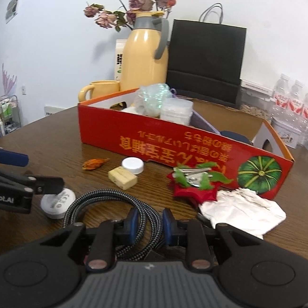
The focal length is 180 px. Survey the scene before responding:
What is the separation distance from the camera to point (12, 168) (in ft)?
0.705

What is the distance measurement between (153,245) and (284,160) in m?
0.180

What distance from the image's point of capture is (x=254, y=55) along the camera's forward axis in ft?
1.649

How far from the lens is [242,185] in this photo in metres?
0.211

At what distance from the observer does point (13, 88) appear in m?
1.270

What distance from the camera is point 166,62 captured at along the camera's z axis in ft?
1.577

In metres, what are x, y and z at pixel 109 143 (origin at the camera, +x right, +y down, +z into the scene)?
(-0.071, -0.017, 0.274)

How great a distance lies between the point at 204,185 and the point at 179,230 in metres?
0.094

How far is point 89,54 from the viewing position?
2.627 ft

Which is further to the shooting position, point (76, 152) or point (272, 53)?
point (272, 53)

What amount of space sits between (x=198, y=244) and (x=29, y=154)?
0.309 metres

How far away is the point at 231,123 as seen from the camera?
15.63 inches

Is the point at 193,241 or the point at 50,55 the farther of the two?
the point at 50,55

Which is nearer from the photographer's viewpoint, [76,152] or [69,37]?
[76,152]

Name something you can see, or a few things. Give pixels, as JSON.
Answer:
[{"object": "braided cable", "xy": [93, 201]}]

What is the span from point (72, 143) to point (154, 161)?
0.160 m

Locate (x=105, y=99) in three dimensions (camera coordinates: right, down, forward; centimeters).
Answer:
(-9.5, -10.9, 32.7)

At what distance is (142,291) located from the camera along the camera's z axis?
39 mm
